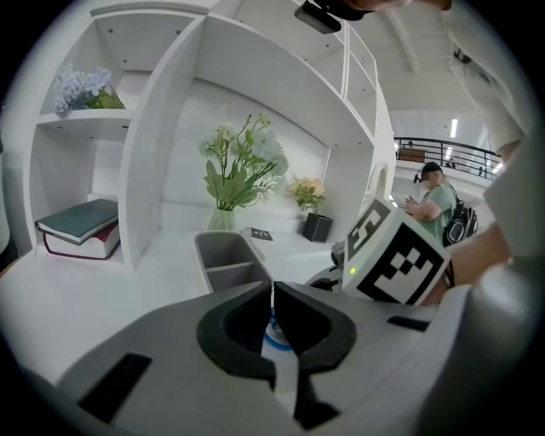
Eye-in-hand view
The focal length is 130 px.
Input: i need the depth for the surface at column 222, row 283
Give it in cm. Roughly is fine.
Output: approx. 17 centimeters
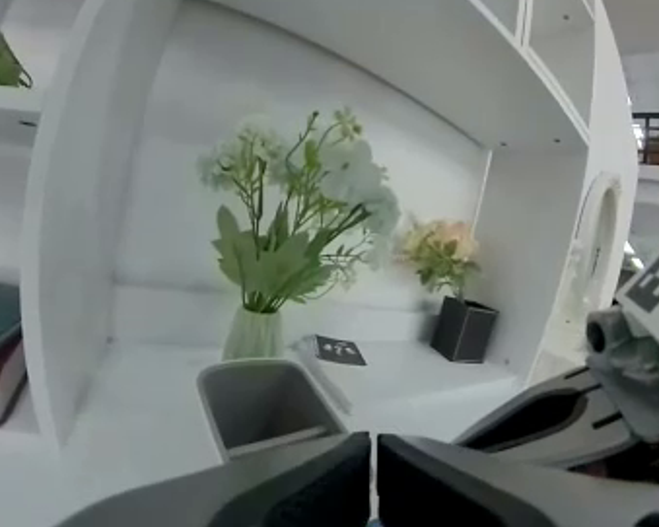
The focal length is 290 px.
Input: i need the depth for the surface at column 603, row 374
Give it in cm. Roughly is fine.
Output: approx. 11 centimeters
